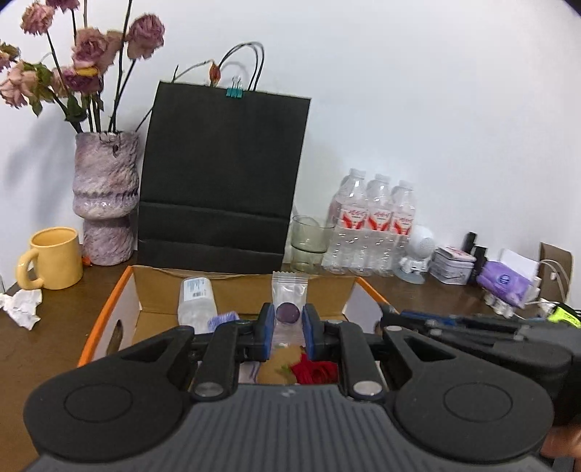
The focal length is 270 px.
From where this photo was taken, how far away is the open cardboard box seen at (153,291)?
12.6 in
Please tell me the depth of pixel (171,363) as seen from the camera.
2.7 in
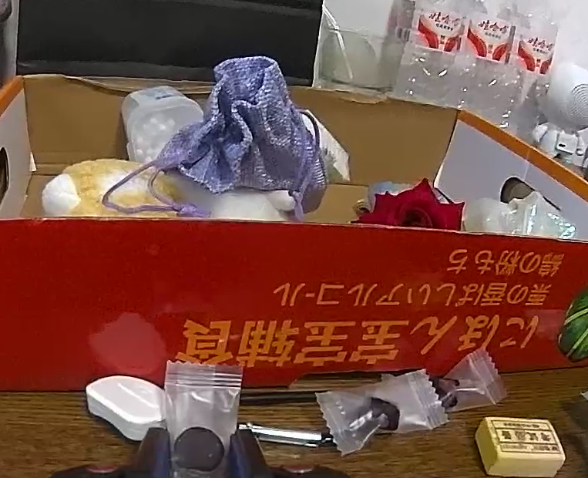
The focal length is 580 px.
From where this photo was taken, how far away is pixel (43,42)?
16.8 in
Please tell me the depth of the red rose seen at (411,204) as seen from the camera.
11.2 in
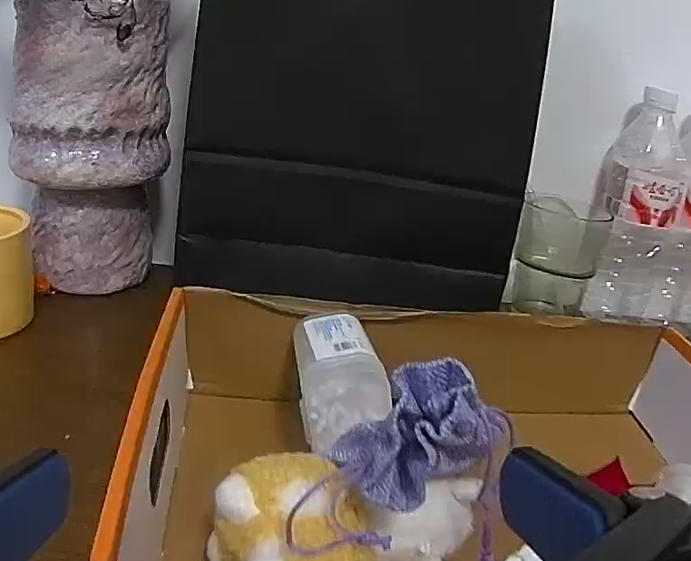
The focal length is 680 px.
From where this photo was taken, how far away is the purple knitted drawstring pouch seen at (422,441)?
9.3 in
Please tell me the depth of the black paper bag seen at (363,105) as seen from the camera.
18.5 in
